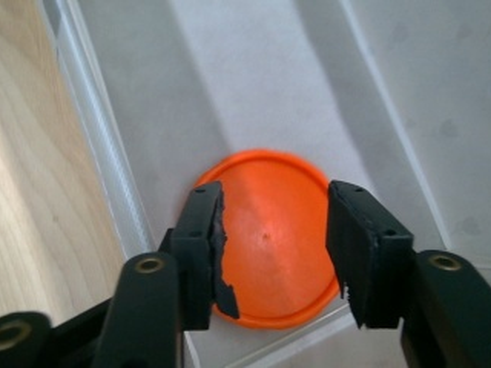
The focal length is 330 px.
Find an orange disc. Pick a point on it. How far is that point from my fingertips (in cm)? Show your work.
Where the fingertips would meet: pixel (274, 203), depth ≈ 11.2 cm
Orange disc: pixel (278, 272), depth ≈ 27.9 cm
Forward = object depth - fingertip depth = 27.9 - 11.2 = 16.7 cm
Right of the fingertips ≈ 1.7 cm
Down from the fingertips ≈ 6.7 cm
Straight-line distance = √(forward² + right² + down²) = √(16.7² + 1.7² + 6.7²) = 18.1 cm
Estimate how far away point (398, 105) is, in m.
0.343
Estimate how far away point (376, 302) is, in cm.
7.4
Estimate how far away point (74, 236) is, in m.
0.265
